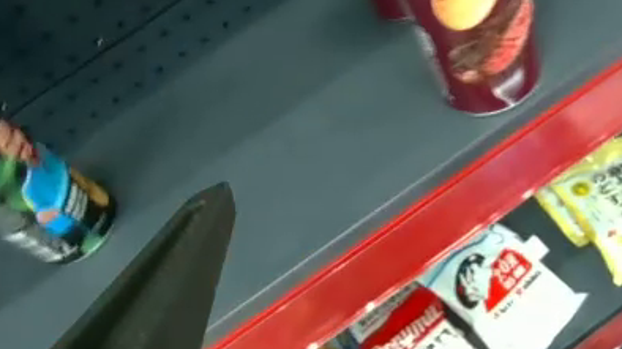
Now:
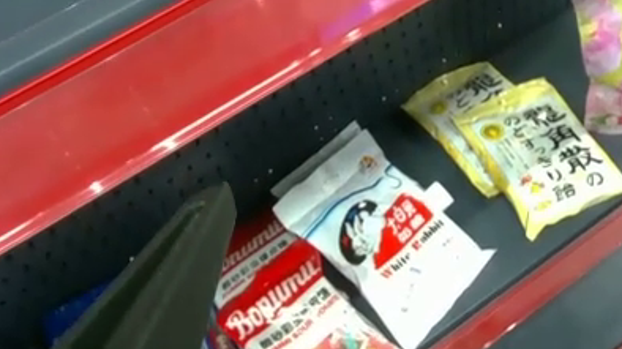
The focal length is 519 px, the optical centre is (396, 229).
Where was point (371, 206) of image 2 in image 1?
[480, 258]
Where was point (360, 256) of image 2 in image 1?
[473, 301]
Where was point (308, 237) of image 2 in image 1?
[429, 285]
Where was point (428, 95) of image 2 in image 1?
hidden
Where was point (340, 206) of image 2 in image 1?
[454, 259]
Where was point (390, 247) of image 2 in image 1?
[498, 293]
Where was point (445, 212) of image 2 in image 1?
[542, 261]
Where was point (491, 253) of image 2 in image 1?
[584, 296]
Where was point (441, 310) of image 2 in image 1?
[542, 346]
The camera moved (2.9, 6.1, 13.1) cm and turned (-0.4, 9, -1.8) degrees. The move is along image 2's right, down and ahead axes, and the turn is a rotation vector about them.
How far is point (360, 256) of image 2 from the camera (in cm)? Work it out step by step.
Match in image 1: (473, 301)
Lens distortion: small
Corrected for the turn = (473, 301) rotated by (0.4, -9, 1.8) degrees = (389, 298)
Parallax in y = 298 - 256 = 42 px
Pixels from centre = 298 - 229 = 69 px
Depth = (focal length * move down - pixels from centre * move ahead) / parallax = (519 * 6.1 - 69 * 13.1) / 42 = (3165.9 - 903.9) / 42 = 2262 / 42 = 53.9 cm
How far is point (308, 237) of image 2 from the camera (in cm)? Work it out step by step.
Match in image 1: (429, 285)
Lens distortion: small
Corrected for the turn = (429, 285) rotated by (0.4, -9, 1.8) degrees = (346, 281)
Parallax in y = 281 - 237 = 44 px
Pixels from centre = 281 - 229 = 52 px
Depth = (focal length * move down - pixels from centre * move ahead) / parallax = (519 * 6.1 - 52 * 13.1) / 44 = (3165.9 - 681.2) / 44 = 2484.7 / 44 = 56.5 cm
